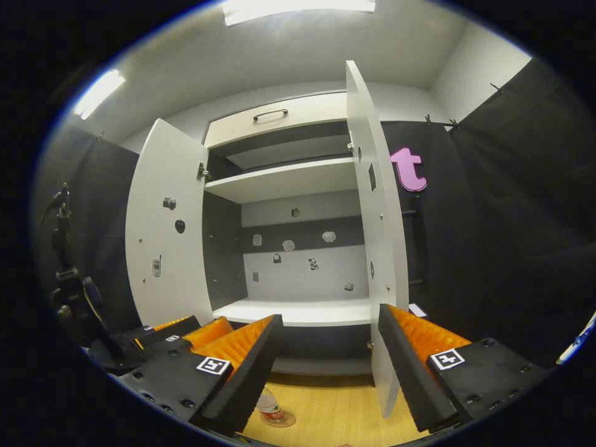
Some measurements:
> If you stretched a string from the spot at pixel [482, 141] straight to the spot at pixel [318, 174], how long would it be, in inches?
39.3
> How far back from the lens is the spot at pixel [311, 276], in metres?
0.757
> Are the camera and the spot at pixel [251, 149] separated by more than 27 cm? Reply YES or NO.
YES
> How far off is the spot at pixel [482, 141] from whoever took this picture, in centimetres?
63.9
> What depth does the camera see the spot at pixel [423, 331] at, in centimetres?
8.2
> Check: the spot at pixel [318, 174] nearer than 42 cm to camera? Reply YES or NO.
NO
